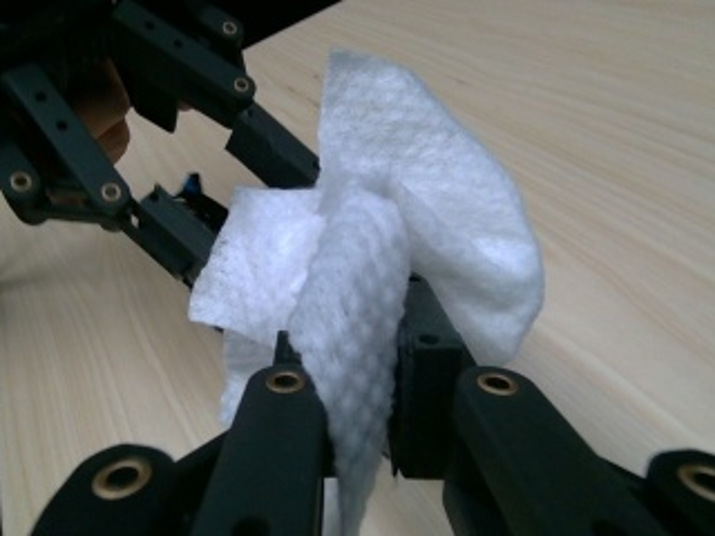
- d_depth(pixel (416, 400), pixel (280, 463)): 2 centimeters.
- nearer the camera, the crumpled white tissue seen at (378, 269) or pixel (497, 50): The crumpled white tissue seen at (378, 269).
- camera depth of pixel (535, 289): 10 centimeters.
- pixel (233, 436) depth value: 6 centimeters.
